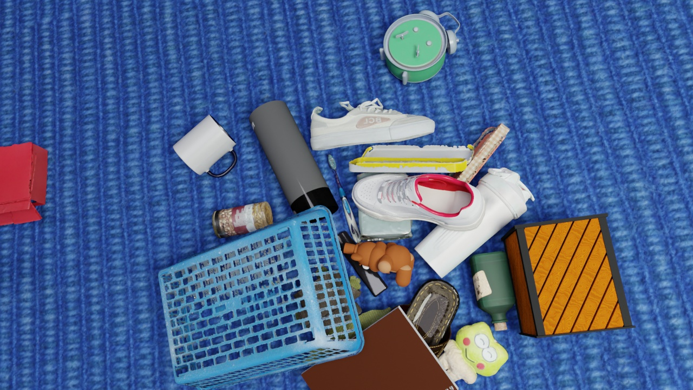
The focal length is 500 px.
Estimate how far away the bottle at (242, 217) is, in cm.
96.7
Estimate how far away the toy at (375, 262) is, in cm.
90.0
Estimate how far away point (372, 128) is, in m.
0.908
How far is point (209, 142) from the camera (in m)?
0.968
